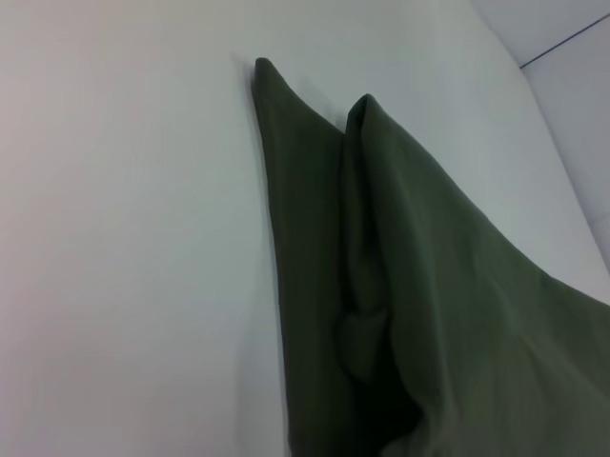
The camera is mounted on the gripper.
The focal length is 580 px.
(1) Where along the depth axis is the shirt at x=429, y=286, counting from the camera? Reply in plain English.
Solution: The depth is 0.25 m.
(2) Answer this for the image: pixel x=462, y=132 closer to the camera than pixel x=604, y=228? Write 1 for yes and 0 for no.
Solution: 1
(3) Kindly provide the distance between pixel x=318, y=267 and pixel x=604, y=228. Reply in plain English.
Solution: They're about 0.89 m apart.
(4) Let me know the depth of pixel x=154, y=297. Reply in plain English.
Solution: 0.18 m from the camera.
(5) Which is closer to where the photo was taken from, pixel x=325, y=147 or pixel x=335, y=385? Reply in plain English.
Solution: Pixel x=335, y=385, by the look of it.
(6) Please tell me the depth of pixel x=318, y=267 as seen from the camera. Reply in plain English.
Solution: Roughly 0.26 m from the viewpoint.
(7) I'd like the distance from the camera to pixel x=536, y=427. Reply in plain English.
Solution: Its depth is about 0.30 m.
